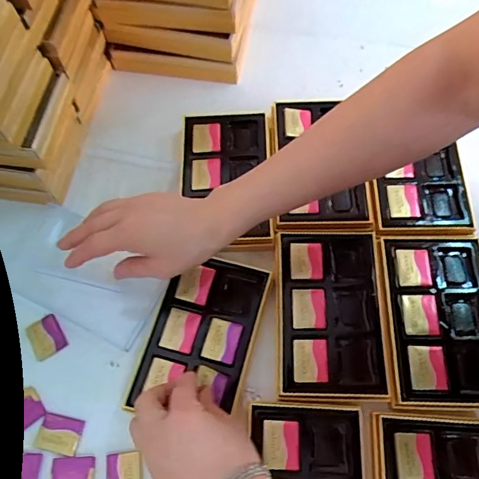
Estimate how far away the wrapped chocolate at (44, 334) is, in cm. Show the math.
Endpoints: (37, 320), (54, 354)
Real size ≈ 3.9 cm
Size in the image = sqrt((54 - 37)^2 + (354 - 320)^2) = 38 px
Focal length ≈ 450 px
Depth = focal length * real size / size in the image = 450 * 3.9 / 38 = 46.2 cm
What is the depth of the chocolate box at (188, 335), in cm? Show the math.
Endpoints: (124, 408), (270, 273)
Real size ≈ 19.5 cm
Size in the image = sqrt((270 - 124)^2 + (408 - 273)^2) = 199 px
Depth = focal length * real size / size in the image = 450 * 19.5 / 199 = 44.1 cm
